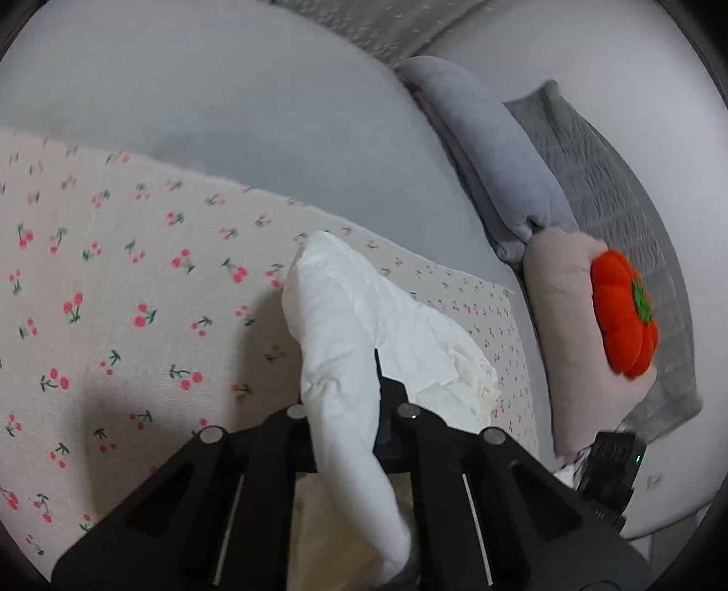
Pixel (x=182, y=318) — depth? 5.0 in
Out of pixel (x=153, y=342) and pixel (x=563, y=398), which is closer in? pixel (x=153, y=342)
Distance of pixel (x=130, y=355) from the lens? 4.0 in
